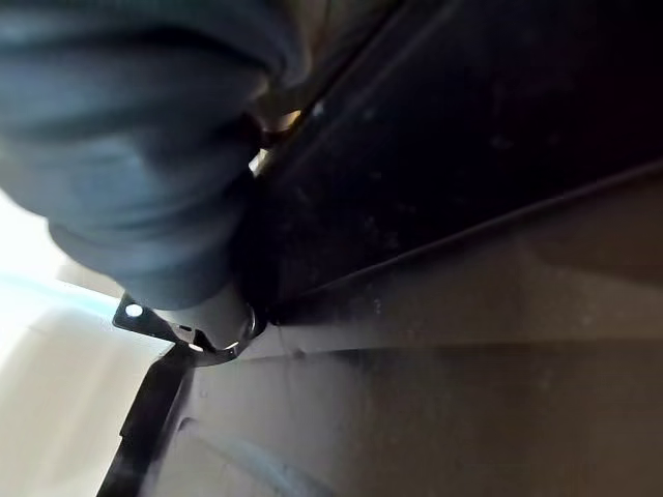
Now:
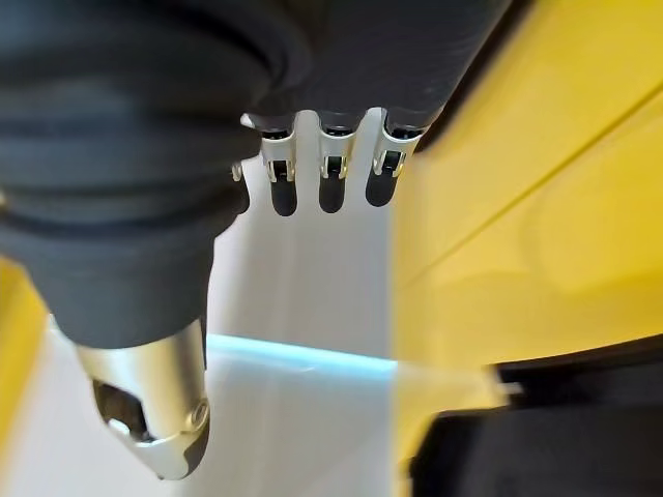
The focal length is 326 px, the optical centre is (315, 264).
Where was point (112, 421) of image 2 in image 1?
moved
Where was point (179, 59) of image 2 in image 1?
on the gripper
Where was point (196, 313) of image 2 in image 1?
on the gripper
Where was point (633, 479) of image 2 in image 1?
moved
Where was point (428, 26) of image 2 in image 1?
moved
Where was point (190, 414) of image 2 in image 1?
moved
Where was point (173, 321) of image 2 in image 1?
on the gripper
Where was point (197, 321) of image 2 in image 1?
on the gripper
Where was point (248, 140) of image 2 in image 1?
on the gripper
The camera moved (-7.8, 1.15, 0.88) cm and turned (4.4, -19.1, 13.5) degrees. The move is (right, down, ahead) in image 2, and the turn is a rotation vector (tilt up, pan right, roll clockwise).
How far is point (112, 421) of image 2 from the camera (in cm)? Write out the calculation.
Same point in image 1: it moved, so can't triangulate
Depth by eye ≈ 8.0 cm
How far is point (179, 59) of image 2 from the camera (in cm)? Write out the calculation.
Same point in image 1: it moves with the camera, so can't triangulate
Depth by eye ≈ 4.5 cm
